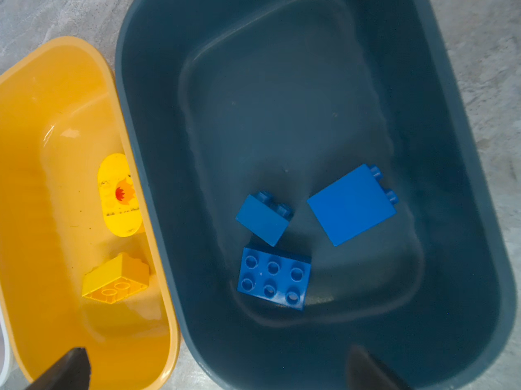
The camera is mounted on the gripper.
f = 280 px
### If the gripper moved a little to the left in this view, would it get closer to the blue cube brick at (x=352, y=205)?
No.

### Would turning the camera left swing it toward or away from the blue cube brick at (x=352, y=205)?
Away from.

